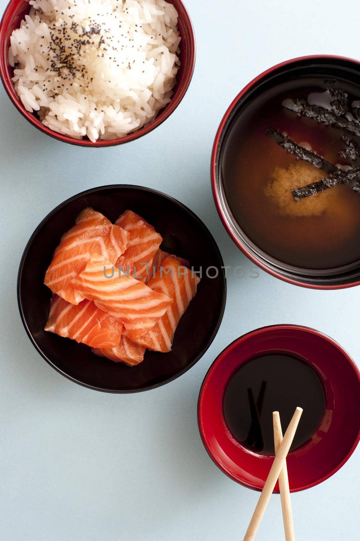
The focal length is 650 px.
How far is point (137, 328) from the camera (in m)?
0.347
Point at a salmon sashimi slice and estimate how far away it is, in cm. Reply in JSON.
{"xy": [121, 295], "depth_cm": 34.2}
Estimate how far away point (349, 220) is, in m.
0.332
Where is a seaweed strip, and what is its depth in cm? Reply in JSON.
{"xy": [300, 151], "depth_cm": 32.8}
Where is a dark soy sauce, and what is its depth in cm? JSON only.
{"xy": [270, 397], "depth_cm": 36.6}
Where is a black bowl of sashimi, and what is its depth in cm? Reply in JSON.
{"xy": [174, 243], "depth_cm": 36.1}
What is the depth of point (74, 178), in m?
0.367
